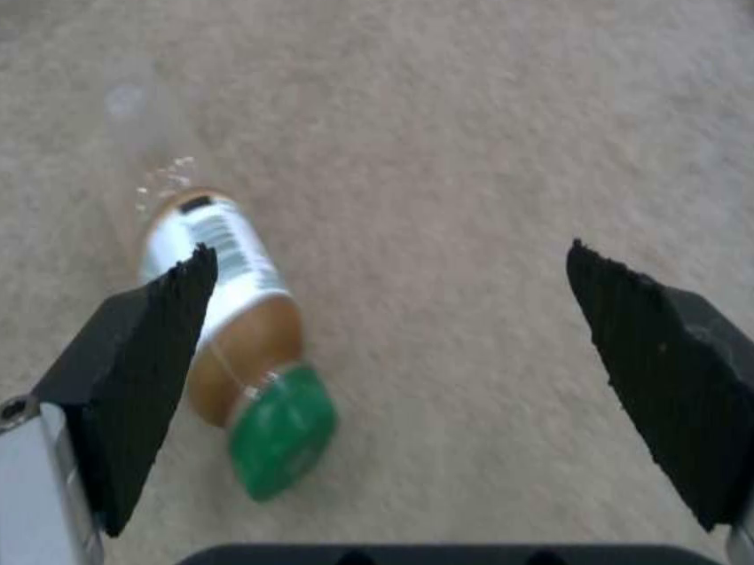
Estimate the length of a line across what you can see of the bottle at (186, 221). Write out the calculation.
True size: about 23.8 cm
Endpoints: (120, 69), (297, 478)
Size in the image = sqrt((297 - 120)^2 + (478 - 69)^2) = 446 px
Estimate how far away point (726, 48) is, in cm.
27.2
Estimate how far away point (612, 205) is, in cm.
23.1
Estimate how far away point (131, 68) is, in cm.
28.5
